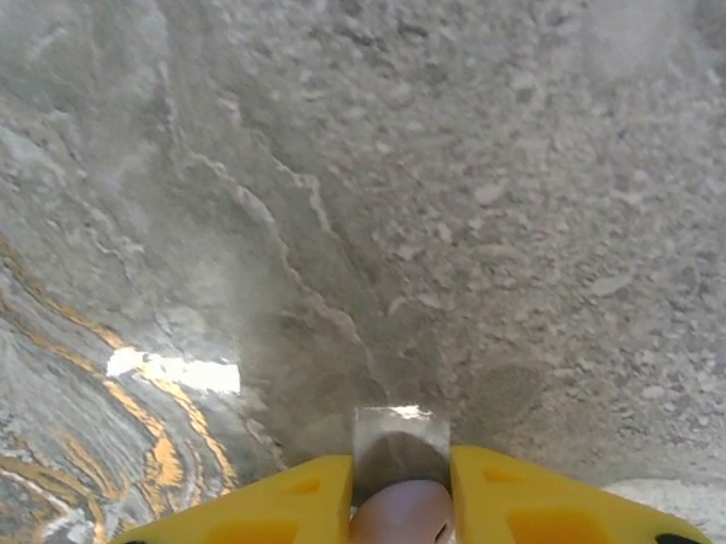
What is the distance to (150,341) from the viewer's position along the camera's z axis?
88 millimetres

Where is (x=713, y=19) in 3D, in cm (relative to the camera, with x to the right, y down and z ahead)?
(4.3, -3.1, 6.7)

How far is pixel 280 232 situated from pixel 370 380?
0.089 ft

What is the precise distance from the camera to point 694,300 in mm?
81

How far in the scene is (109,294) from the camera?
8.5cm

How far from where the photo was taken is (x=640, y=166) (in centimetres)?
7.4

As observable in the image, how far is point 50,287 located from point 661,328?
91 millimetres

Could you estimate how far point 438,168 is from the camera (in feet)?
0.248

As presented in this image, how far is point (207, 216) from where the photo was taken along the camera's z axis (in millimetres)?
80

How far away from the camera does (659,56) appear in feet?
0.226

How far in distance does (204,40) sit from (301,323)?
4.1 cm

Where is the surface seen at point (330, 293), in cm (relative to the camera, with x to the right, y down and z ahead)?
(-0.5, 0.3, 8.3)

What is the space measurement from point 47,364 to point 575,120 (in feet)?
0.281

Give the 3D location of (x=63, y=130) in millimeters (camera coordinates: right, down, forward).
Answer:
(-39, -19, 76)

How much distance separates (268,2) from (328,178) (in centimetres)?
2.3

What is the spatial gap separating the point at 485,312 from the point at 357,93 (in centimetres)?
3.6

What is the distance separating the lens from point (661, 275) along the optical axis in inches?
3.13

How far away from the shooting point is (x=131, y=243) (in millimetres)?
82
